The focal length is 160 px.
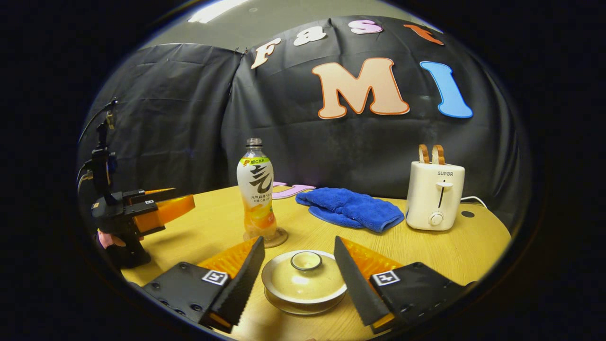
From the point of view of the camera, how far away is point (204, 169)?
0.958 meters

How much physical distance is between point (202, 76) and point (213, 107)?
35.4 cm

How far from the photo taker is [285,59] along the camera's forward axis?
2.168 feet

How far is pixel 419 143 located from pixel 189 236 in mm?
803

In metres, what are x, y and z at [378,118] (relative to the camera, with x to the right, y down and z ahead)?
(0.297, -0.250, 0.511)

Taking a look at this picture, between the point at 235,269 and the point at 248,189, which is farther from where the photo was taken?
the point at 248,189

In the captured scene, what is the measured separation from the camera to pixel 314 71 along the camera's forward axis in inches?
23.40

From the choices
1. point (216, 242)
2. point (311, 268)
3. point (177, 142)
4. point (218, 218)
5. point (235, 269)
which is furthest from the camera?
point (177, 142)

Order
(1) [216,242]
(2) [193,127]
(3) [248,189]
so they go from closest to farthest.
(3) [248,189], (1) [216,242], (2) [193,127]

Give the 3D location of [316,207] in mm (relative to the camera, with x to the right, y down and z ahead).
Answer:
(41, 125, 479)

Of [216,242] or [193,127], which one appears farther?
[193,127]

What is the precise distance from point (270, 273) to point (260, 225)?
0.467 feet

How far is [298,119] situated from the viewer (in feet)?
2.337

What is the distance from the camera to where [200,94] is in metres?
0.808

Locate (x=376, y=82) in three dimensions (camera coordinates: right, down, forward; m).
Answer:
(0.298, -0.429, 0.467)

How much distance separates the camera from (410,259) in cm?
17.8

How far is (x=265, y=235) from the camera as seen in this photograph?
264 millimetres

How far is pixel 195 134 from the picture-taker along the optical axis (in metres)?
0.864

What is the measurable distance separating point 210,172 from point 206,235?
34.92 inches

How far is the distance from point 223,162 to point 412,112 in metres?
1.258

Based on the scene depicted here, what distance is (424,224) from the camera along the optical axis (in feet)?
0.824

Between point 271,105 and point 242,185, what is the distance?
2.386ft

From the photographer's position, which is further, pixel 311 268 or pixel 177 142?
pixel 177 142
